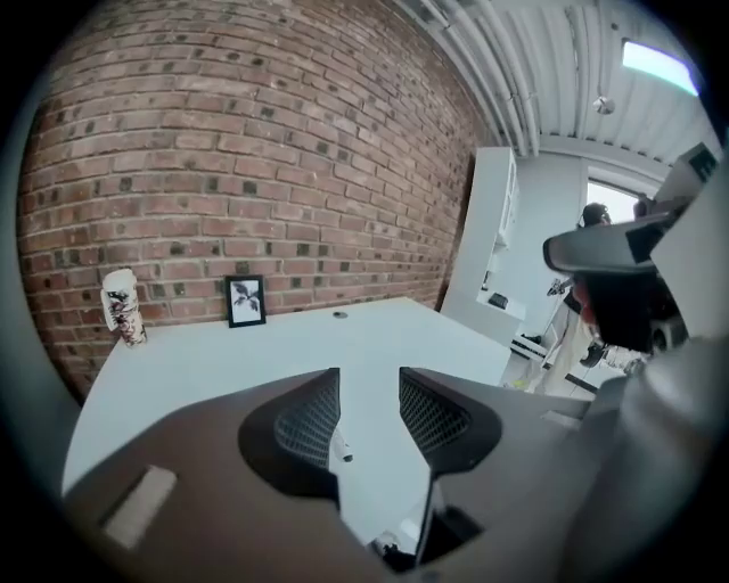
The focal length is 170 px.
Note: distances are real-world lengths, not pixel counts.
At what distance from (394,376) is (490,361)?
36.7 cm

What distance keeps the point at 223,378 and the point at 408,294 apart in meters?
0.96

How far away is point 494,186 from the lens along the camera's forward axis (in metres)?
0.91

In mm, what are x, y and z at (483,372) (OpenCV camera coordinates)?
(350, 261, 434)

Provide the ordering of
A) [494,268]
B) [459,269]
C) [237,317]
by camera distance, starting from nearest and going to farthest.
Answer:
[237,317]
[459,269]
[494,268]

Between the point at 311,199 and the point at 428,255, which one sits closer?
the point at 311,199

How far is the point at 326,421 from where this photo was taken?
8.6cm

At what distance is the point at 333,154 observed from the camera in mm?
481

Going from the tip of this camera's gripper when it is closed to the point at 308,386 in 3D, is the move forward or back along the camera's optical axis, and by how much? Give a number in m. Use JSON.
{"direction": "back", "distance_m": 0.031}

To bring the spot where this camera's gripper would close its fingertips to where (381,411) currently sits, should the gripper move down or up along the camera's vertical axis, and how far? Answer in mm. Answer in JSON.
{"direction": "down", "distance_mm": 190}

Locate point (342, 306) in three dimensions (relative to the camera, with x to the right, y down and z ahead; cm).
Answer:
(-10.6, 8.1, 70.4)

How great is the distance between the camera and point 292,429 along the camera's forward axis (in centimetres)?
5.8

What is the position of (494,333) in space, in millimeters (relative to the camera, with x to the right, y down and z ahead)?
(884, 321, 1025)

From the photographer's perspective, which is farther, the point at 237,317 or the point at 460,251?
the point at 460,251

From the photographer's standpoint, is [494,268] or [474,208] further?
[494,268]

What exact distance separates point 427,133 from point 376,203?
526 millimetres

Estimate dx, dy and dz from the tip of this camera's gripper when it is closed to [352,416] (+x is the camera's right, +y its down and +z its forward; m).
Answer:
(-0.037, 0.185, 0.164)

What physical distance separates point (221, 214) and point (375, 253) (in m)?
0.58

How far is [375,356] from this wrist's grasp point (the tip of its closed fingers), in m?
0.37

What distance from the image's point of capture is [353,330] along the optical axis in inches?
21.91

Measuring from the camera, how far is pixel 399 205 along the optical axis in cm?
74.5

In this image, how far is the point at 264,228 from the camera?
445 millimetres

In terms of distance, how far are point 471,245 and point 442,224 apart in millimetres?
276

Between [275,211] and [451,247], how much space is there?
120.9 centimetres

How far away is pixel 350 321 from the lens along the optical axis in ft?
2.00

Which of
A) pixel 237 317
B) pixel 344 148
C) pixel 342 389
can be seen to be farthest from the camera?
pixel 344 148

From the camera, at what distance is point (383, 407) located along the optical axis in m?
0.30
